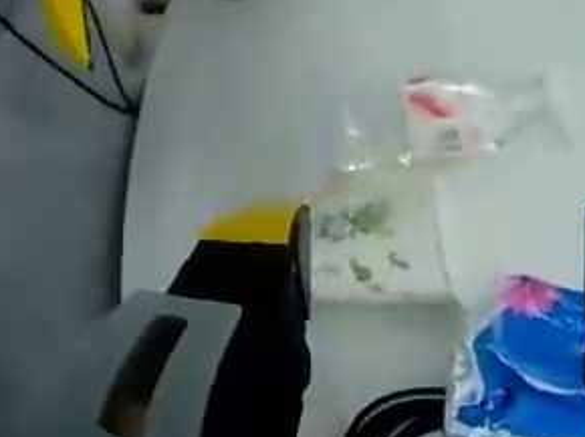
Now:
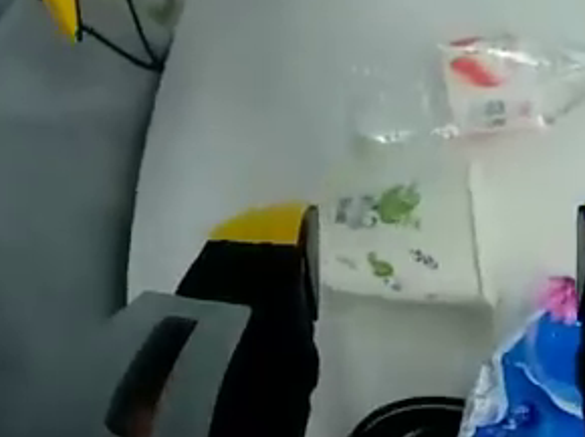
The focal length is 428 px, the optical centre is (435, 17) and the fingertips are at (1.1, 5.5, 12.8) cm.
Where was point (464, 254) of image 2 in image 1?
[433, 258]
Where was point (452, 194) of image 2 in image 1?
[419, 208]
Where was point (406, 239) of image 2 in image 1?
[381, 247]
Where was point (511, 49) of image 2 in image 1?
[463, 83]
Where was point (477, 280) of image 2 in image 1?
[444, 279]
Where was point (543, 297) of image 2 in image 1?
[504, 293]
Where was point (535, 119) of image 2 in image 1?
[486, 144]
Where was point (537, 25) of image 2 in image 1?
[485, 61]
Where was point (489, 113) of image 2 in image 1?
[445, 140]
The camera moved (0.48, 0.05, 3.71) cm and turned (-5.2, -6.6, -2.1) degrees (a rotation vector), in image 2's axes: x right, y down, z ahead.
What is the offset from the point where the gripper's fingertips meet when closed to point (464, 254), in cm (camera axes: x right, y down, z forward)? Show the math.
Match in image 1: (433, 258)
Lens distortion: large, but it mostly cancels out here
Corrected for the turn = (433, 258) rotated by (5.2, 6.6, 2.1) degrees = (474, 211)
Disparity in y = 211 - 254 = -43 px
Pixels from centre = 211 - 17 = 194 px
Depth = (focal length · move down - pixels from centre · move ahead) / disparity = (428 · 0.05 - 194 · 3.71) / (-43) = (21.4 - 719.74) / (-43) = -698.34 / (-43) = 16.2 cm
Right of the camera ≈ 1.2 cm
Down from the camera ≈ 10.1 cm
From the fingertips = (right, down, depth) - fingertips = (1.2, 10.1, 16.2) - (1.1, 5.5, 12.8) = (0.1, 4.6, 3.4) cm
Would the fingertips close on that exact spot? no
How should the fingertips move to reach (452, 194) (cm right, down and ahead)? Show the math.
Match in image 1: (419, 208)
Lens distortion: too large to triangulate
Estimated depth ≈ 17.8 cm
Right of the camera ≈ 0.7 cm
Down from the camera ≈ 7.9 cm
From the fingertips = (right, down, depth) - fingertips = (0.7, 7.9, 17.8) - (1.1, 5.5, 12.8) = (-0.4, 2.4, 5.0) cm
Would the fingertips close on that exact spot? no
